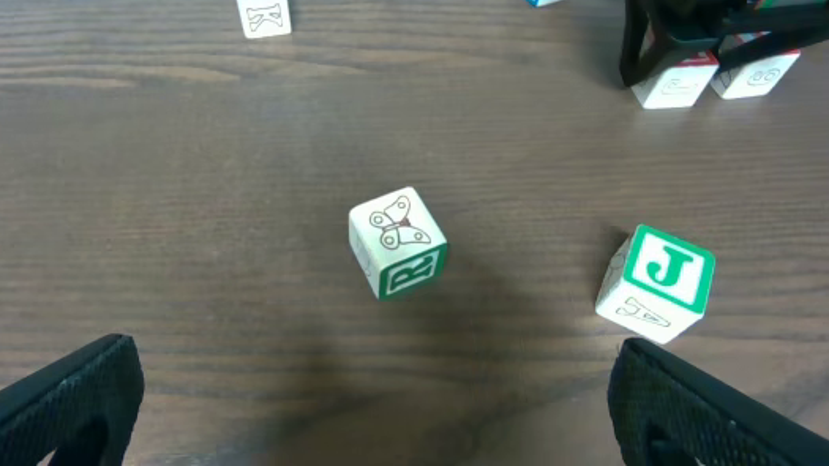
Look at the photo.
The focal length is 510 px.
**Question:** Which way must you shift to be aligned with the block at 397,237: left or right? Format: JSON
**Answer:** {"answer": "right"}

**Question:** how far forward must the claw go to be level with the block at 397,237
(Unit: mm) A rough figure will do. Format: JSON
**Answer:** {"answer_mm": 99}

